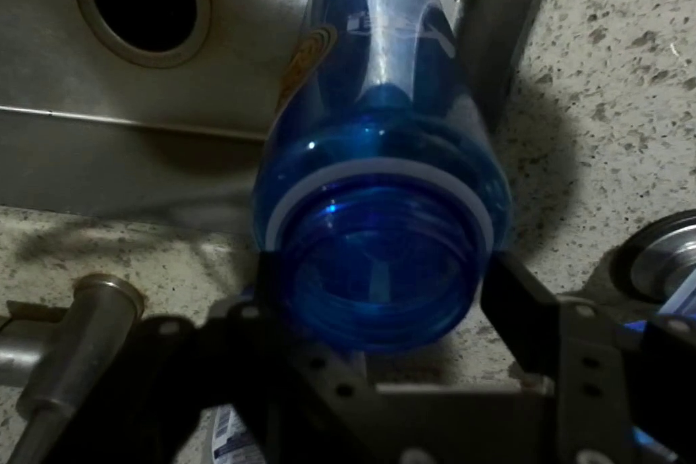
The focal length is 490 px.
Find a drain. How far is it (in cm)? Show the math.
Location: (147, 14)
Opposite edges: (87, 22), (208, 22)
Apparent size = 208 - 87 = 121 px
Actual size ≈ 10.7 cm
Distance = focal length × actual size / apparent size = 490 × 10.7 / 121 = 43.3 cm
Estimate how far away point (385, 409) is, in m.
0.079
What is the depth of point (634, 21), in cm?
23.6
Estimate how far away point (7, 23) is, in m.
0.434
